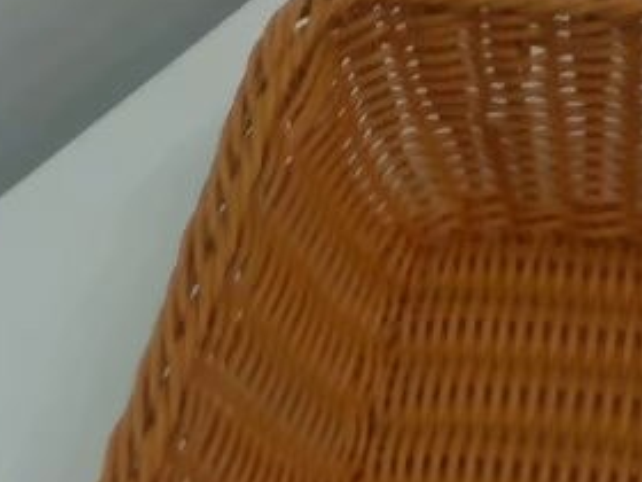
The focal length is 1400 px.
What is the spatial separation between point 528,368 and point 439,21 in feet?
0.347

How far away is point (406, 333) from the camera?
44.1cm

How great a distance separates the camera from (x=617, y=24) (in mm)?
392

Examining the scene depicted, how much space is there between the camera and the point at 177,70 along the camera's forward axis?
1.781 feet

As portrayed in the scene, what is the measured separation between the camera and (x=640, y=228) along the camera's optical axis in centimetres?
43.2

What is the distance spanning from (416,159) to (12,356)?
0.158m

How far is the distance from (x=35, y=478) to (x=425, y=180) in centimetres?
16.1

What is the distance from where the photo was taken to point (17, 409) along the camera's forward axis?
18.81 inches

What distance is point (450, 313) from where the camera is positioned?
17.35 inches

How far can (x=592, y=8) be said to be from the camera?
391mm

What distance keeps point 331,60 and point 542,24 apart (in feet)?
0.210

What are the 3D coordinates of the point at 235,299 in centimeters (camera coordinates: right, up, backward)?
(-2.4, -1.6, -39.2)

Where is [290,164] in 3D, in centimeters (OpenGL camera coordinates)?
(-0.9, 2.2, -41.5)

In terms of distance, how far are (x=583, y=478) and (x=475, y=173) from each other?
10.7cm

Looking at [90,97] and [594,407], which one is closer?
[594,407]

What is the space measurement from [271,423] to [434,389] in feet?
0.185

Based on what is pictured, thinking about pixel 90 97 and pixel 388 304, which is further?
pixel 90 97

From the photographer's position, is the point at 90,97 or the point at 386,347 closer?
the point at 386,347

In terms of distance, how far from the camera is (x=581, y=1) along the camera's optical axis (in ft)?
1.286

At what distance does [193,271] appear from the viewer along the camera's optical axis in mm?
385

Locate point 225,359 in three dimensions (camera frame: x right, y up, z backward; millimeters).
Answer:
(-27, -33, -390)
